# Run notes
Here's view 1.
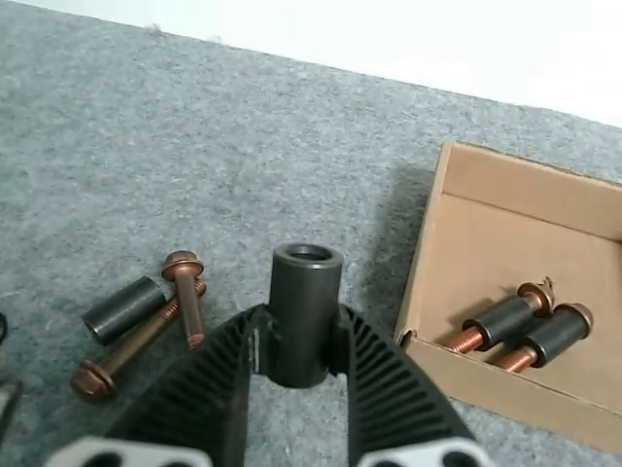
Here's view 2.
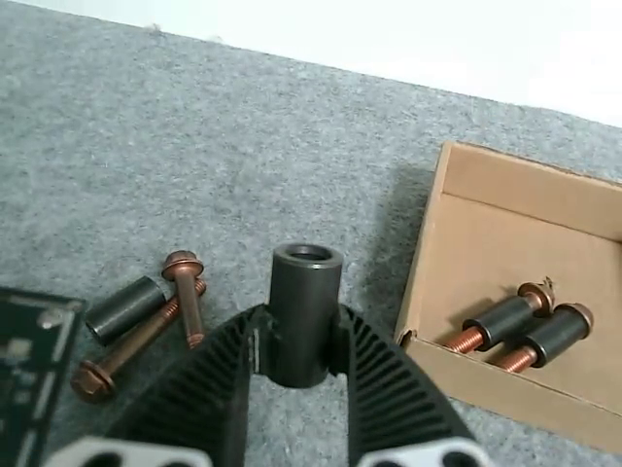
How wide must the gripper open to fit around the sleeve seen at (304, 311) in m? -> 0.019
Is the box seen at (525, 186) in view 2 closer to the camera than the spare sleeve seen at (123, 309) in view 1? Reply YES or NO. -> NO.
